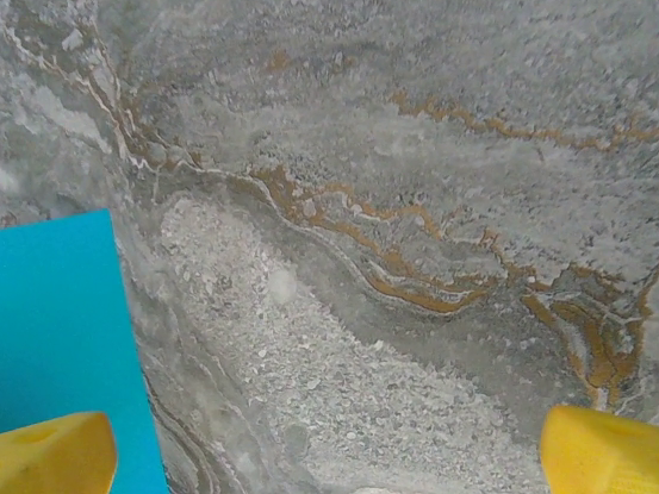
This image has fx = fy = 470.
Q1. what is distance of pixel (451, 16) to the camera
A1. Pixel (451, 16) sits 123 mm from the camera.

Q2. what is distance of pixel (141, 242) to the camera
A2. Pixel (141, 242) sits 198 mm from the camera.

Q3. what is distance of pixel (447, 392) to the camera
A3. Pixel (447, 392) sits 131 mm from the camera.

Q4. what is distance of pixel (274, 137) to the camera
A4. Pixel (274, 137) sits 156 mm from the camera.

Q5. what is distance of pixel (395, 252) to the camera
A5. Pixel (395, 252) sits 137 mm from the camera.

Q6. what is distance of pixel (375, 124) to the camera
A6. Pixel (375, 124) sits 136 mm from the camera.

